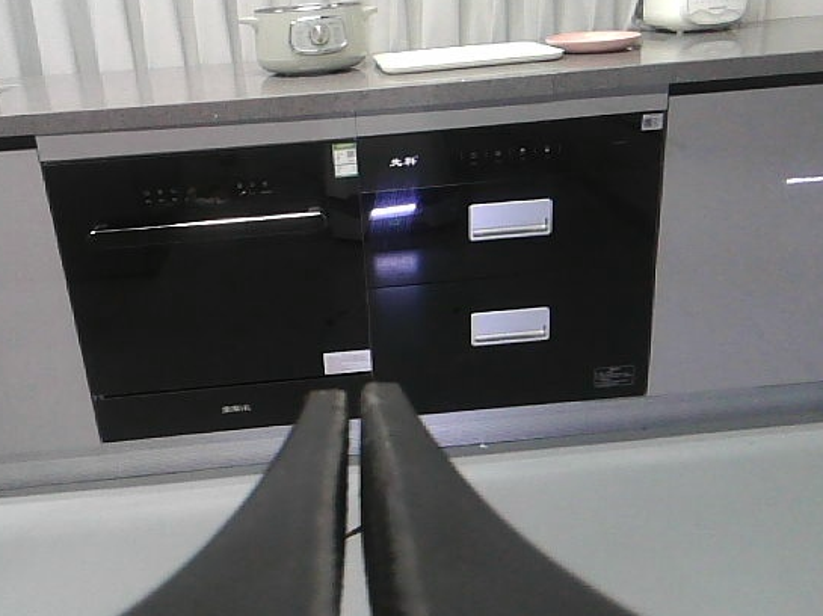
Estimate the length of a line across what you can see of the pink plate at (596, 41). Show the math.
Actual size ≈ 19.7 cm
Edges: (545, 41), (638, 41)
Size in the image = 638 - 545 = 93 px
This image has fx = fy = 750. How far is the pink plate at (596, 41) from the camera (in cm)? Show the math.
Depth = focal length × actual size / size in the image = 750 × 19.7 / 93 = 158.9 cm
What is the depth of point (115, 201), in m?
1.42
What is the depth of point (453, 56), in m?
1.67
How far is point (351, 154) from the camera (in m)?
1.42
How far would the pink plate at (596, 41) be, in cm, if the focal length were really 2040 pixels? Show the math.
Depth = focal length × actual size / size in the image = 2040 × 19.7 / 93 = 432.1 cm
